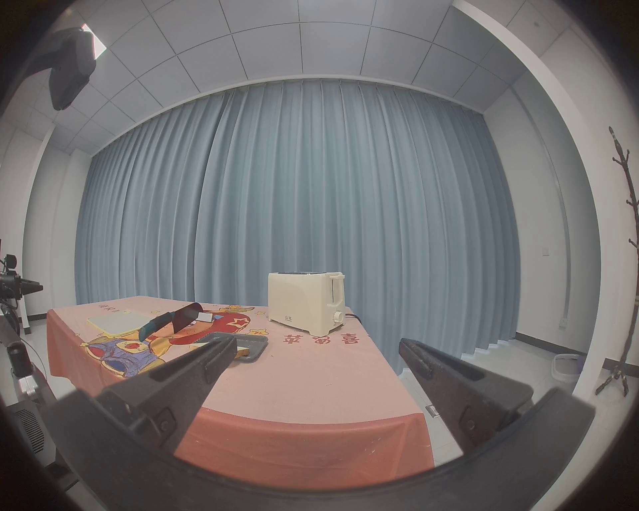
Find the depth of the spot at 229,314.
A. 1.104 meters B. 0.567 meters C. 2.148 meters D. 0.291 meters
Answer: B
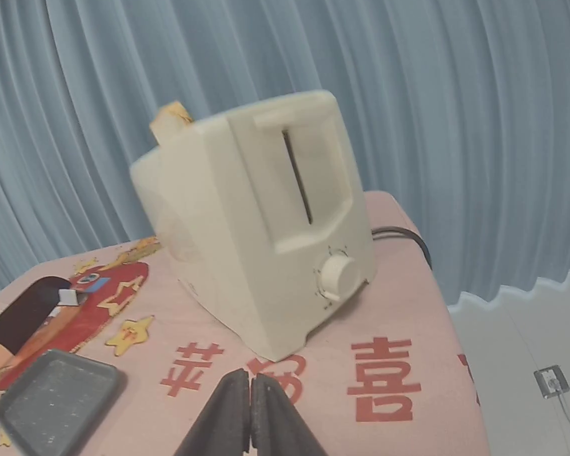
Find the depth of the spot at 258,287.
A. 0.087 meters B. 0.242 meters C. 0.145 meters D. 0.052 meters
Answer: C
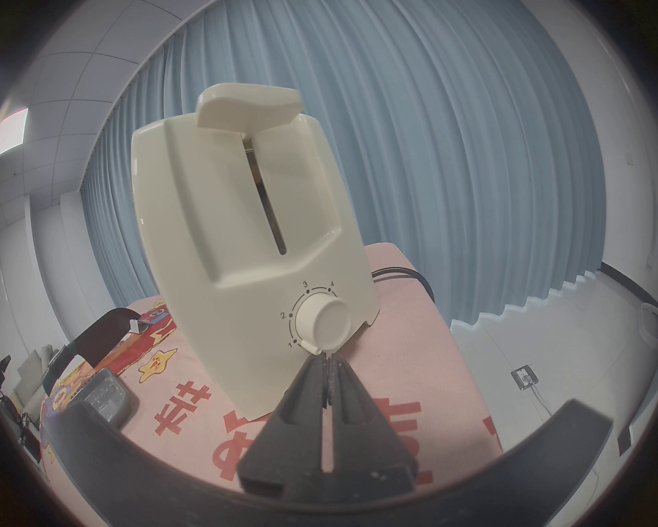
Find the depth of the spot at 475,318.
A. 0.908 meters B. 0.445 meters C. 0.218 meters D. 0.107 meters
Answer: A
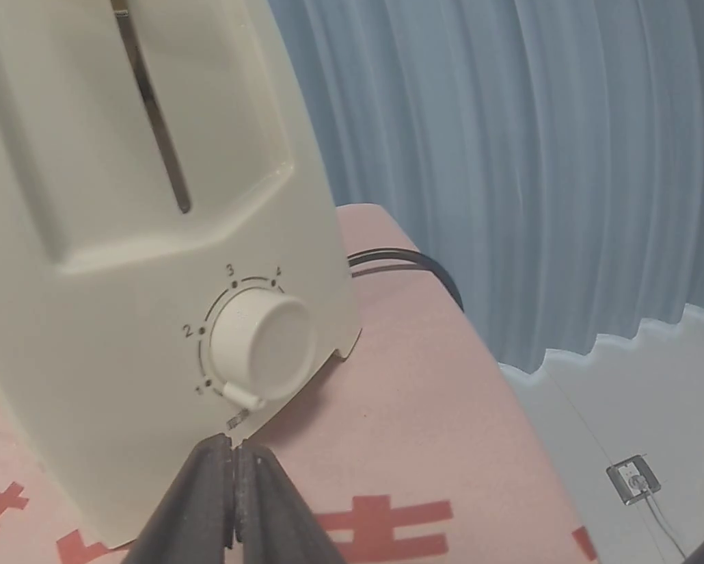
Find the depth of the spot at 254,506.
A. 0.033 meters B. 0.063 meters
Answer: B
